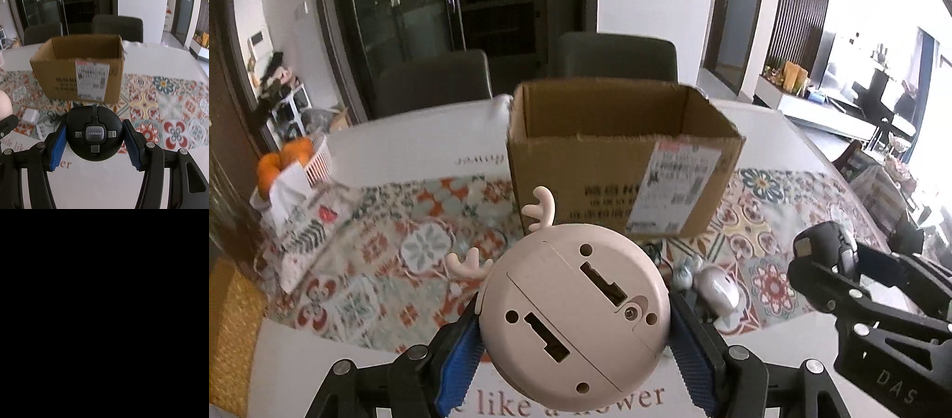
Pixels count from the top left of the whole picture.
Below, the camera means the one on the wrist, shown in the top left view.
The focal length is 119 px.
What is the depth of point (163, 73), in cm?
43.4
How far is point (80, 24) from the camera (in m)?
3.007
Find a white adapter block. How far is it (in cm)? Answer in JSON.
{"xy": [30, 116], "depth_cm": 30.2}
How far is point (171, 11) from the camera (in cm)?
234.6
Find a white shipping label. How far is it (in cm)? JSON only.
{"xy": [78, 72], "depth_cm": 26.3}
